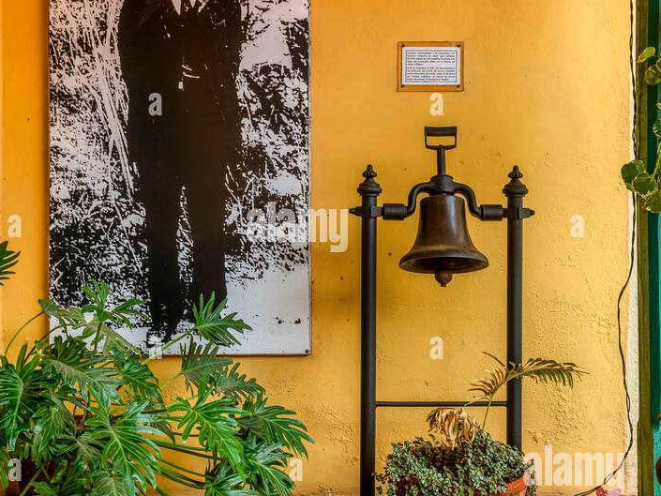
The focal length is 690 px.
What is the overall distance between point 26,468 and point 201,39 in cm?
184

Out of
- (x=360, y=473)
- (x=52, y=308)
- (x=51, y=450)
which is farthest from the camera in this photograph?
(x=360, y=473)

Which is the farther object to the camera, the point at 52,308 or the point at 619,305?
the point at 619,305

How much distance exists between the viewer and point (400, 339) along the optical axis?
2940 mm

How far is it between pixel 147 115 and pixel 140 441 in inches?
59.5

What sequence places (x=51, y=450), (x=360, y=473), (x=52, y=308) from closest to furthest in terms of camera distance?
(x=51, y=450) < (x=52, y=308) < (x=360, y=473)

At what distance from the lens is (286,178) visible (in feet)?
9.50

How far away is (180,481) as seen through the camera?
86.8 inches

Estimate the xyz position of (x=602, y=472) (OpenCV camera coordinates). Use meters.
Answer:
(1.15, 0.95, 2.97)

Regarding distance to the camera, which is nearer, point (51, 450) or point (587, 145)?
point (51, 450)

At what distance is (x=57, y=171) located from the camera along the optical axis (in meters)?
2.86

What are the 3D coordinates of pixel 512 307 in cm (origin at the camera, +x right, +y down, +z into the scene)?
(66, 22, 255)

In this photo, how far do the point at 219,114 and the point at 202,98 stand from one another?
10cm

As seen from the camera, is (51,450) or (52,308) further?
(52,308)

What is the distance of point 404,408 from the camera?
9.68 ft

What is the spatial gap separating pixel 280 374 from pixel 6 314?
3.92 feet

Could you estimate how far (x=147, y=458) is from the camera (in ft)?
5.86

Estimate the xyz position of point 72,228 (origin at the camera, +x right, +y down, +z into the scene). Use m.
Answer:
(-1.08, -0.08, 2.86)

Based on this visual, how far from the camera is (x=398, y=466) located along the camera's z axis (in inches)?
83.4

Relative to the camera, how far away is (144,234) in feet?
9.39

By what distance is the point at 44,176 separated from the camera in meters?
2.90

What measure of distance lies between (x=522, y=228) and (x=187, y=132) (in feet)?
4.63

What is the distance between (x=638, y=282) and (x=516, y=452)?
0.86 meters
